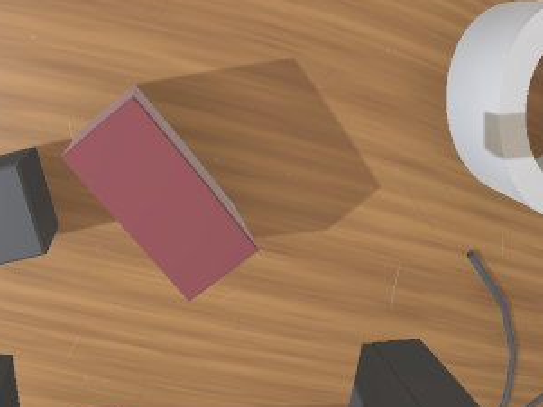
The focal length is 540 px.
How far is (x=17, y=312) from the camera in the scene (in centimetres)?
25.9

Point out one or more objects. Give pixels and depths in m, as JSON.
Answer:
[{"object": "box", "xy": [159, 193], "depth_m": 0.193}]

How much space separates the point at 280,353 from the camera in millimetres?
301

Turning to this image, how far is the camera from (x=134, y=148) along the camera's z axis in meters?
0.19

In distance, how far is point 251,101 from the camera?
0.845 feet

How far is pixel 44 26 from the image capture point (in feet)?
0.74

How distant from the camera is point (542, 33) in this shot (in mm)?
232

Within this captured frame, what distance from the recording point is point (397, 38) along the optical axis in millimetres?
266
